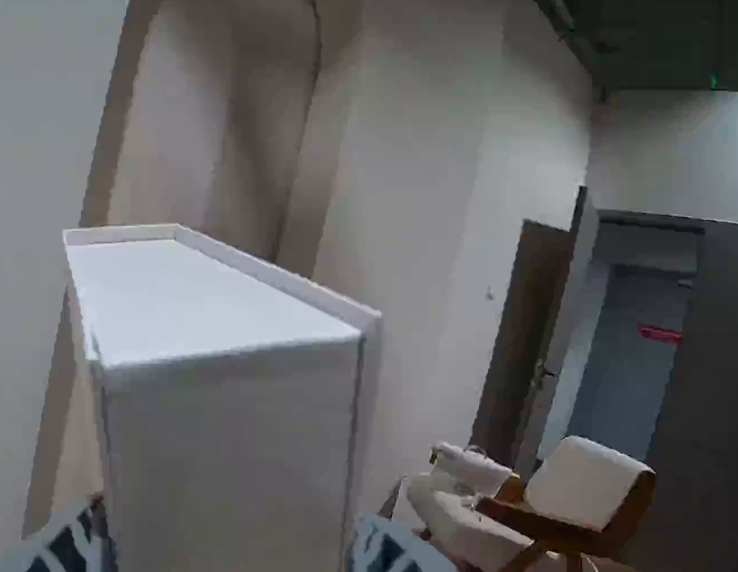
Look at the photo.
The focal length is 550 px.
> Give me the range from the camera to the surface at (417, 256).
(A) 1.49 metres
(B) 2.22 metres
B
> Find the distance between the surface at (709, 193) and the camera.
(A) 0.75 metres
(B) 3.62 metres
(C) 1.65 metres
B
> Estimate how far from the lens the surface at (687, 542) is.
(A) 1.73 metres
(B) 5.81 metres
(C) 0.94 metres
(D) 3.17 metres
D
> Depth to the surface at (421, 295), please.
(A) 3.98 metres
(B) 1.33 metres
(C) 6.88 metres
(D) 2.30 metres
D
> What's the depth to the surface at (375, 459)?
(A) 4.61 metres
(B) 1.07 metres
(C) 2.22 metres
C
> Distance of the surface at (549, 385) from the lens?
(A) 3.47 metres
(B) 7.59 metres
A
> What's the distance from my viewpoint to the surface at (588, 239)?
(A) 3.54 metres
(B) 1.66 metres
A
